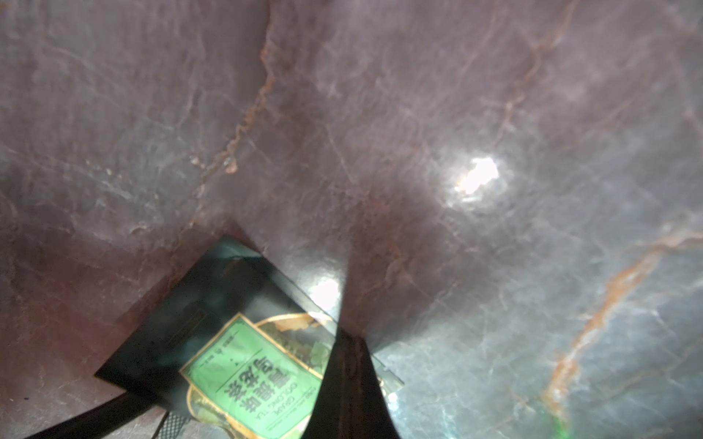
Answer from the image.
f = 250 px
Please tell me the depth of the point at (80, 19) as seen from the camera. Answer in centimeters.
6.0 centimeters.
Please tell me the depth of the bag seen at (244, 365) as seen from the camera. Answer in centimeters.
9.5 centimeters.
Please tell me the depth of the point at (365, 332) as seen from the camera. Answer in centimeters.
9.1 centimeters.
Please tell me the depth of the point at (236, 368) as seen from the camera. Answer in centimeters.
9.5 centimeters.
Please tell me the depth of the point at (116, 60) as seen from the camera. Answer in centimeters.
6.3 centimeters.
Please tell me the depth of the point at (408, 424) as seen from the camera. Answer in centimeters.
11.2 centimeters.
